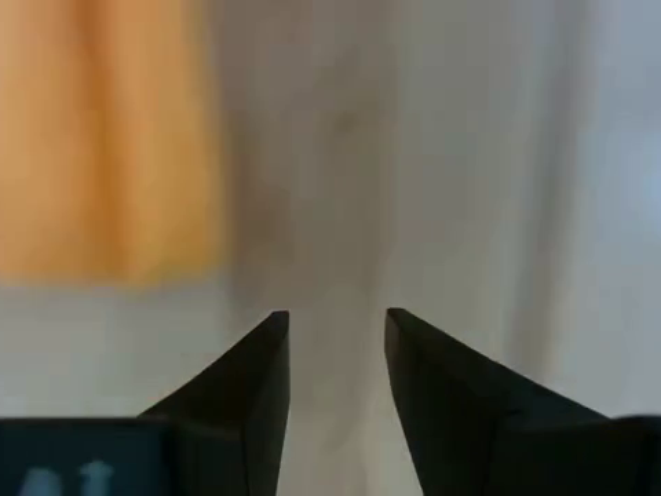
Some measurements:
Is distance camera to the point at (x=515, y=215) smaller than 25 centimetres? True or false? True.
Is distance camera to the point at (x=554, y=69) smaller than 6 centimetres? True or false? False.
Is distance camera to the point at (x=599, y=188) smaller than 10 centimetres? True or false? False.
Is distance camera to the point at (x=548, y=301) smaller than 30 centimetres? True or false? True.
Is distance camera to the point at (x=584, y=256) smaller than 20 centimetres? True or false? True.
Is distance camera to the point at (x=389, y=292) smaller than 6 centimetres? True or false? False.
